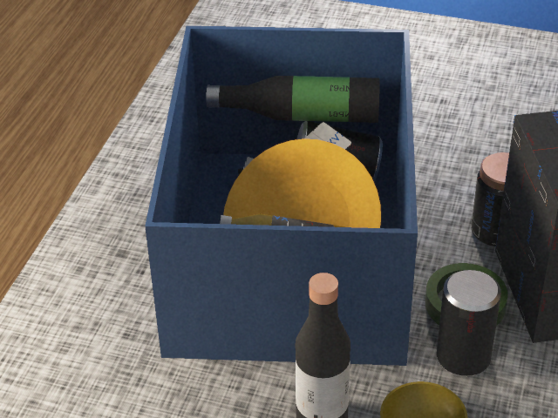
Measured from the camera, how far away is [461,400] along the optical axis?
1.421 metres

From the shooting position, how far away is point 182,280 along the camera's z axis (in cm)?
138.5

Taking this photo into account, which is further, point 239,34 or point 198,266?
point 239,34

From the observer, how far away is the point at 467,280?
1.397m

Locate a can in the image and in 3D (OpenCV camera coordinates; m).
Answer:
[467, 322], at (0.216, 0.130, 1.380)

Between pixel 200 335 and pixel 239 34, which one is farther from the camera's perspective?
pixel 239 34

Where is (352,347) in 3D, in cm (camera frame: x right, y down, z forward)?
(8.8, 16.6, 144.5)

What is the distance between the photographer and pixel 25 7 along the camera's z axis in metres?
3.523

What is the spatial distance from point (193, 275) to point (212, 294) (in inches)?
1.45

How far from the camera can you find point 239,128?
1.732 meters

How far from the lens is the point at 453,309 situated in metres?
1.379

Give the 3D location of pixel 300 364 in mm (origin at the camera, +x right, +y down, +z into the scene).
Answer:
(23, 169, 1306)

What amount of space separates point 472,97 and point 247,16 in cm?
42.6

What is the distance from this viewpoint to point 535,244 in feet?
4.688

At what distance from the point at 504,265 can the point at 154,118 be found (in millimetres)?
590

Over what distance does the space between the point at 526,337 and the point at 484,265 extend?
0.133 m

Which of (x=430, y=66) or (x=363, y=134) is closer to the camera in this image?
(x=363, y=134)

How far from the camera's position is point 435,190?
5.583 feet
